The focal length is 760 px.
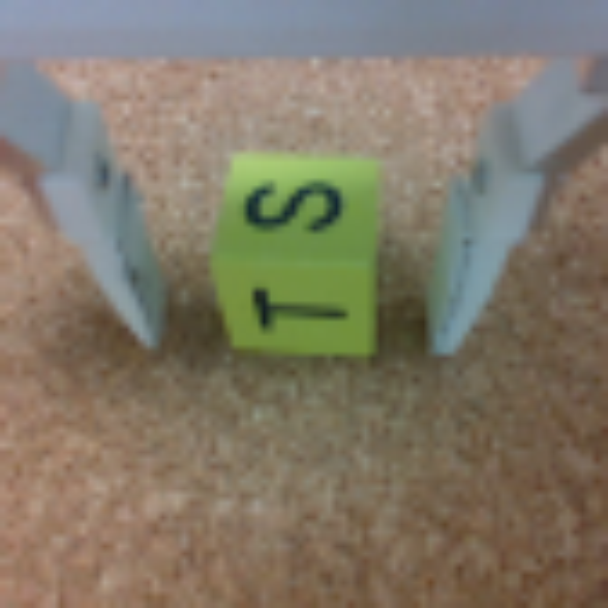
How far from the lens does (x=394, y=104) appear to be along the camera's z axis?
236 millimetres

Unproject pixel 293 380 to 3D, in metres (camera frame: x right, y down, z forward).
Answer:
(-0.004, 0.018, 0.178)

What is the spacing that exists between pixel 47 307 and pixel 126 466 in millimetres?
52

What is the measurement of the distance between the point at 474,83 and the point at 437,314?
0.094m

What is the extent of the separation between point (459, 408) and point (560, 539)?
0.111ft

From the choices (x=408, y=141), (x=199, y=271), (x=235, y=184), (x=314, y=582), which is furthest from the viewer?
(x=408, y=141)

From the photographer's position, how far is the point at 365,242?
0.164 meters

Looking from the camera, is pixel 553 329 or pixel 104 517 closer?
pixel 104 517

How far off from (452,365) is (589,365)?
3.1cm

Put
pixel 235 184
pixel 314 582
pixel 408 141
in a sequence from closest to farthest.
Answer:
pixel 314 582 → pixel 235 184 → pixel 408 141

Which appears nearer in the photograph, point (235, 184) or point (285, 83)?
point (235, 184)

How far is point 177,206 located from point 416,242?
68mm

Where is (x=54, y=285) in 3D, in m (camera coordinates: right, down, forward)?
(-0.067, -0.005, 0.200)

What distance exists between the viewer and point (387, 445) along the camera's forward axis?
0.167 m

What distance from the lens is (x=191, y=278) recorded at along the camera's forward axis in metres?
0.199

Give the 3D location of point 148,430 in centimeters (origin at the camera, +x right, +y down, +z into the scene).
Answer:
(-3.7, 2.8, 17.3)

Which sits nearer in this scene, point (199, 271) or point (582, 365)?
point (582, 365)

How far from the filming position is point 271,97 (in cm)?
24.1

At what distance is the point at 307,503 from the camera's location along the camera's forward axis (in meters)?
0.160

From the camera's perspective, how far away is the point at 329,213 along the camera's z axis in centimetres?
16.7

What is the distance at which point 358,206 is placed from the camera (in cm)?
16.8

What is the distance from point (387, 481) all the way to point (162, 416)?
5.3 cm

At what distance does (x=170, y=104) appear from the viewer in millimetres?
242
